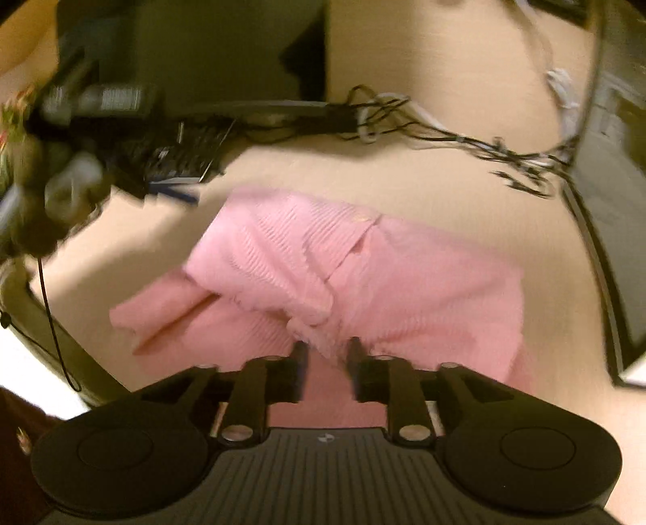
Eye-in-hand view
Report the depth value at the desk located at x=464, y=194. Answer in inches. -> About 14.5 in from the camera.
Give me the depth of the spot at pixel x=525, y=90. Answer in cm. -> Roughly 35.9 cm from the viewpoint.
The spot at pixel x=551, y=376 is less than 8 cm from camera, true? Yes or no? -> No
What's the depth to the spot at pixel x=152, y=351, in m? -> Depth: 0.233 m.
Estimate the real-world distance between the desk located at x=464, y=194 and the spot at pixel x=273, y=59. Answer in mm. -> roughly 301 mm
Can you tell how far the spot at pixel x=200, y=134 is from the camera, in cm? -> Close to 43.4 cm.
